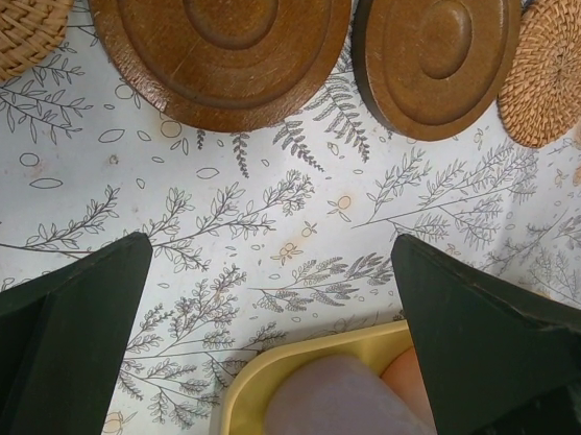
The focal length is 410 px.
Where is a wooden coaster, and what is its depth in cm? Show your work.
Location: (225, 28)
Endpoints: (98, 32), (345, 32)
Apparent size = 345 − 98 = 247 px
Actual size ≈ 10.4 cm
Depth = focal length × actual size ÷ apparent size = 410 × 10.4 ÷ 247 = 17.3 cm
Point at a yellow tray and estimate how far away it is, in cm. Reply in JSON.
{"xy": [378, 345], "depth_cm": 27.9}
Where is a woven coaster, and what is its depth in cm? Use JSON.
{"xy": [561, 58], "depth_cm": 26.4}
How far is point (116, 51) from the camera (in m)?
0.148
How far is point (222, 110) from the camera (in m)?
0.172
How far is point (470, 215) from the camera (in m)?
0.285
